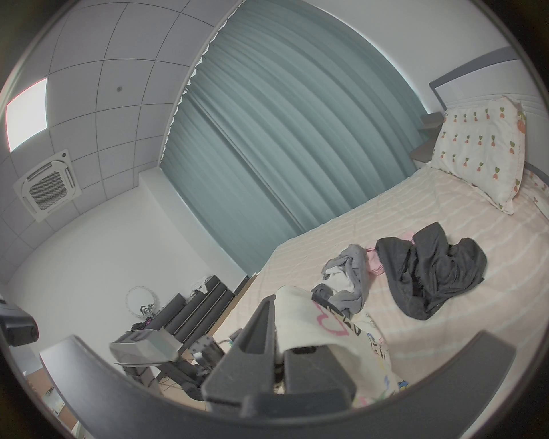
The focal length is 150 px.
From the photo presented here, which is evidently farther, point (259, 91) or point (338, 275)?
point (259, 91)

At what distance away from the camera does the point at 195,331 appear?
1.70m

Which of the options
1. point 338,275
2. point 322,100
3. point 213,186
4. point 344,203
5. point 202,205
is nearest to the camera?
point 338,275

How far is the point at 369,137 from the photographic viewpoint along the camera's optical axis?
3.340ft

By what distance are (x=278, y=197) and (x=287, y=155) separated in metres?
0.48

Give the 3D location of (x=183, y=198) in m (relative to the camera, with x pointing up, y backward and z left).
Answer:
(0.391, -2.527, 1.728)

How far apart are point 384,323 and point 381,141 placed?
1305 mm

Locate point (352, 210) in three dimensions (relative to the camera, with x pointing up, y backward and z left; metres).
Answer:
(0.069, -1.104, -0.626)

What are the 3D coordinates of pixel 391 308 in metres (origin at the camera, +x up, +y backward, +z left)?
(-0.276, -0.342, -0.363)

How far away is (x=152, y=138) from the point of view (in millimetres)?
1788

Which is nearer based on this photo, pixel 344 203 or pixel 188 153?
pixel 344 203

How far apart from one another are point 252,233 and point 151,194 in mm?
2037

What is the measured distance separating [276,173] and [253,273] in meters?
1.86

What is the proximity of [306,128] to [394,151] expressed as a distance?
81.7 cm

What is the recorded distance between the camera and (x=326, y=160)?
1266 millimetres

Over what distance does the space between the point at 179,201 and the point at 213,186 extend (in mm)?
1041

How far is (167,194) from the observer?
2386 millimetres

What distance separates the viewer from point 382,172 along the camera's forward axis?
3.603 ft

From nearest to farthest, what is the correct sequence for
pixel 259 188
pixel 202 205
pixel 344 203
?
pixel 344 203, pixel 259 188, pixel 202 205

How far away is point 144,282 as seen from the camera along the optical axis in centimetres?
177.4

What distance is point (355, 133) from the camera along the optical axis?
3.454 feet

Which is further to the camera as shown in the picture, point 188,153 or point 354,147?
point 188,153

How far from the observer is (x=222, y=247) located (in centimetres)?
264.3
